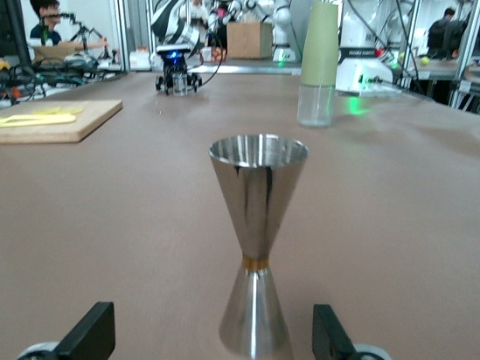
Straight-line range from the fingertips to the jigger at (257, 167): 7 centimeters.
